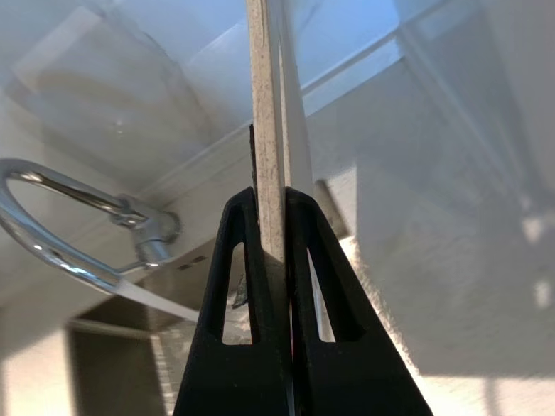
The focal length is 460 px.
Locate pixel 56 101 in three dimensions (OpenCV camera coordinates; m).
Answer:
(-0.262, -0.127, 0.516)

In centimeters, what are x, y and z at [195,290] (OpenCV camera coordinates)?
(-14.5, 14.4, 77.7)

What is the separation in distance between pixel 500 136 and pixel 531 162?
47mm

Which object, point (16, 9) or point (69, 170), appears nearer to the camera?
point (16, 9)

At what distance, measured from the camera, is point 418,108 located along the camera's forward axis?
618mm

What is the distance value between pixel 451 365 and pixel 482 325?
5.2 centimetres

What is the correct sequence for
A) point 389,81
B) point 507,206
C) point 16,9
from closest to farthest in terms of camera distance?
point 16,9 → point 507,206 → point 389,81

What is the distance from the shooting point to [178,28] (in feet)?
1.620

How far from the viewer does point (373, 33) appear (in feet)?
2.015

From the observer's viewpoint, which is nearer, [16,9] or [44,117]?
[16,9]

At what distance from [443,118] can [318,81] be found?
6.59 inches

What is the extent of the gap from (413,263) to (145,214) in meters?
0.403

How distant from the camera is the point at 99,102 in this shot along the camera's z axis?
21.26 inches

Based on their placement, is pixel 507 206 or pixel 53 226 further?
pixel 53 226

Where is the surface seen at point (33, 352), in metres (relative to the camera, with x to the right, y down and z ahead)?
(-0.467, 0.277, 0.817)

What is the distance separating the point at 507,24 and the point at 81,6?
1.475 ft

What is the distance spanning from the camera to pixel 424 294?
53.7 cm

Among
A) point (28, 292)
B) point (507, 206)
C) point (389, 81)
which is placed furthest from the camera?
point (28, 292)

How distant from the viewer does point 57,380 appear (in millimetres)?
763

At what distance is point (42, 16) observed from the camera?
430mm

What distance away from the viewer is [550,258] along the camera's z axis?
49.0 centimetres

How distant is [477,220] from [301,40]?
0.298 meters

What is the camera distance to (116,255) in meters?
0.796
